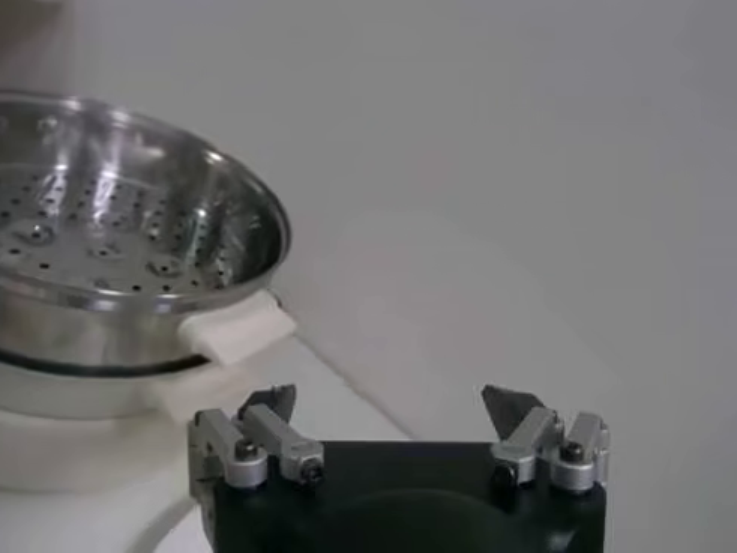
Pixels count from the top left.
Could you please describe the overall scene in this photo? A shiny metal pot-like vessel with a perforated base and a pale handle is on the left, above a white surface. A plain grey wall fills much of the background. At the bottom, a dark gripper with two metallic fingers reaches into view.
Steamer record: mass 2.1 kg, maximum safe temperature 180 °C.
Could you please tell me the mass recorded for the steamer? The steamer's recorded mass is 2.1 kg.
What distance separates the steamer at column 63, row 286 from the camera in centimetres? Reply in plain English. About 27.8 centimeters from the camera.
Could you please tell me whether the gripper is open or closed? The gripper is open.
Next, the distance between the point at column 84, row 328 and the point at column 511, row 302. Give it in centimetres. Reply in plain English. Just about 38.2 centimeters.
